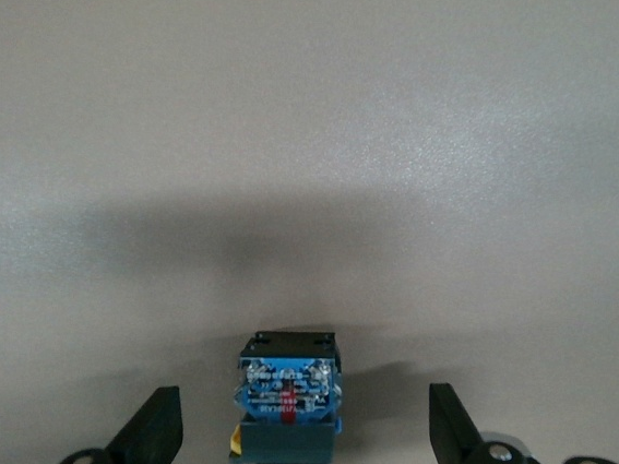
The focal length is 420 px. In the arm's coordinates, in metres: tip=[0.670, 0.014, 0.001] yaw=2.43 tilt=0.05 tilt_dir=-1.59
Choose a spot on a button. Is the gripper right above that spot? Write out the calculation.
Button: pixel (288, 394)
Going straight down, the gripper lands at: (305, 392)
Gap right in the picture ≈ -0.004 m
Gap up in the picture ≈ 0.007 m
Picture right, in the arm's axes = (cos(yaw), sin(yaw)) = (cos(2.43), sin(2.43)) = (-0.757, 0.653)
Picture up, in the arm's axes = (-sin(yaw), cos(yaw)) = (-0.653, -0.757)
Move = gap right × picture right + gap up × picture up = -0.004 × (-0.757, 0.653) + 0.007 × (-0.653, -0.757) = (-0.002, -0.008) m
Goal = tip + move = (0.670, 0.014) + (-0.002, -0.008) = (0.668, 0.006) m
Length of the move = √((-0.002)² + (-0.008)²) = 0.008 m
Lined up (within 0.02 m)? 0.008 < 0.02, so yes
